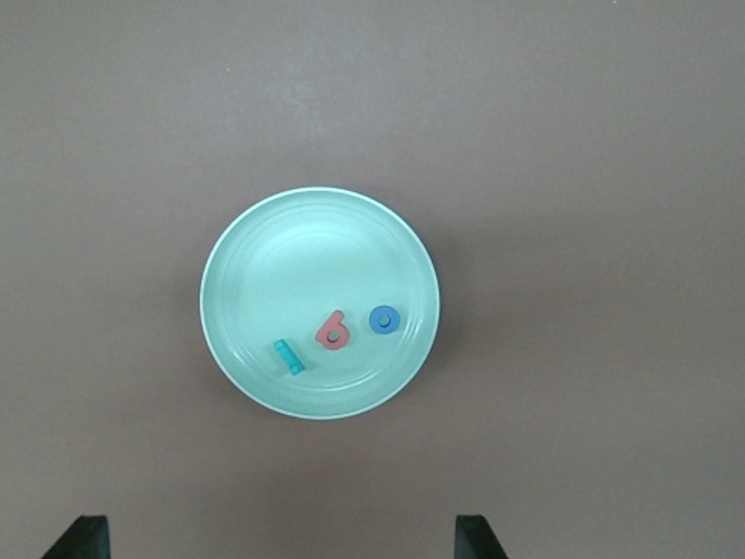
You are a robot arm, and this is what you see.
Query: How broad is the green plate?
A: 3.9 inches B: 7.8 inches
Result: B
Query: What's the z-distance of the green plate from the camera?
A: 19.6 inches B: 37.8 inches C: 10.1 inches
Result: A
